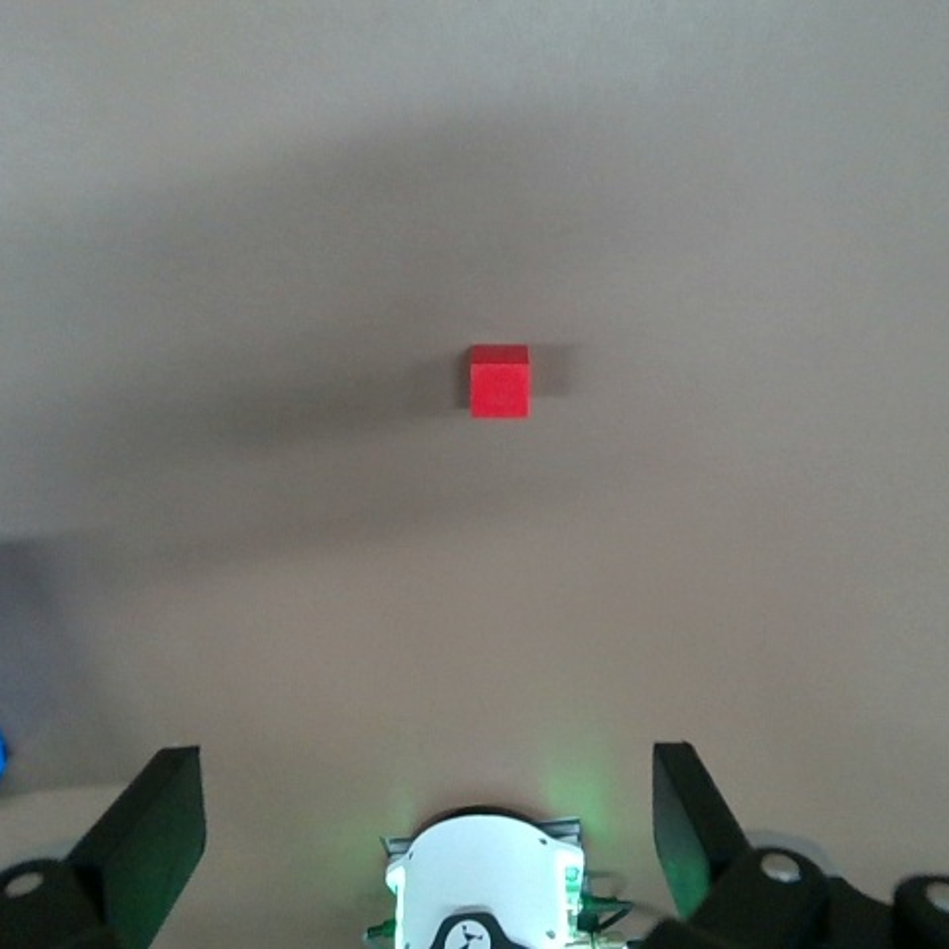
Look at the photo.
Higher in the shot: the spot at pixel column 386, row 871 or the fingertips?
the fingertips

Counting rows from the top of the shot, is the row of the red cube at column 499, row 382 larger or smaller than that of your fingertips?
smaller

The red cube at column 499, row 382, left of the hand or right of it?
right

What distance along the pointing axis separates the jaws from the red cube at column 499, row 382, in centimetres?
30.7 centimetres

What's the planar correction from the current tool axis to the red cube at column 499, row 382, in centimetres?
right: 2.5 centimetres, up: 8.2 centimetres

